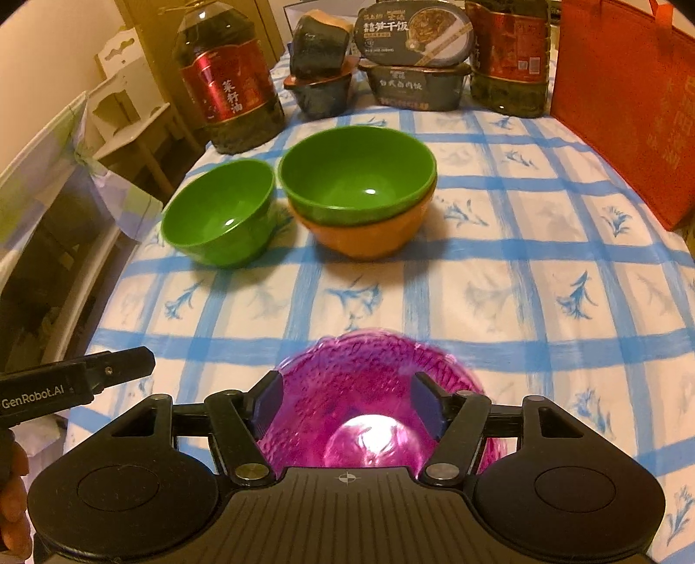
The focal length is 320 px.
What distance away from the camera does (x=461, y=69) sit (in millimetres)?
412

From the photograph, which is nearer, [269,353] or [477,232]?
[269,353]

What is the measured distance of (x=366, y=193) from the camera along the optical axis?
347 mm

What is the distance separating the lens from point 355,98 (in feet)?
1.889

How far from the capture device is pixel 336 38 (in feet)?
1.346

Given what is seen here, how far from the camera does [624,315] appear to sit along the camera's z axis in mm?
240

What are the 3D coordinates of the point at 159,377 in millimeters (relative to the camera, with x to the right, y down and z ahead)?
(-207, 85, 310)

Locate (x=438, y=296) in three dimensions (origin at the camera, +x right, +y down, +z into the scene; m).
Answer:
(0.086, -0.004, 0.299)

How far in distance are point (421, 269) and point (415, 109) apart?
0.364m

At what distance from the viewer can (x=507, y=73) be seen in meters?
0.399

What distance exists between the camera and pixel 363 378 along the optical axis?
252 millimetres

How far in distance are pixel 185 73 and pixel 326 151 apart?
352mm

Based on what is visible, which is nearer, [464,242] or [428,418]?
[428,418]

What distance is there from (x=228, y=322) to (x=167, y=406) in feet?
0.859

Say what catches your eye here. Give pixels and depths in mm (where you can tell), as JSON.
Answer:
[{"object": "stacked bowls", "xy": [360, 204]}, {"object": "purple dish", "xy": [373, 390], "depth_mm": 252}]

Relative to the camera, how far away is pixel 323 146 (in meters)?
0.327

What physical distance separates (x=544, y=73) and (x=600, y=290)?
41.5 cm

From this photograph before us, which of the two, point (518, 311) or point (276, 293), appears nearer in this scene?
point (518, 311)
